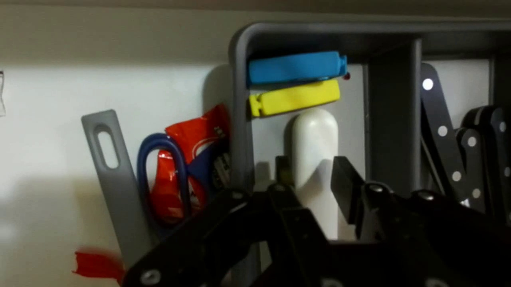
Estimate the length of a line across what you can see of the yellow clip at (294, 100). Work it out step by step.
Actual size ≈ 1.5 cm
Edges: (292, 87), (296, 110)
Apparent size = √((296 - 292)² + (110 - 87)²) = 23 px
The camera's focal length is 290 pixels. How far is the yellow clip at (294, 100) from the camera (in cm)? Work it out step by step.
Distance = focal length · actual size / apparent size = 290 · 1.5 / 23 = 18.9 cm
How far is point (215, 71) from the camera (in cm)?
19.3
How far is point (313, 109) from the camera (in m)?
0.191
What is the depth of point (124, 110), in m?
0.185
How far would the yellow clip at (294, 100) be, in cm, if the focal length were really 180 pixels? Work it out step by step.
Distance = focal length · actual size / apparent size = 180 · 1.5 / 23 = 11.7 cm
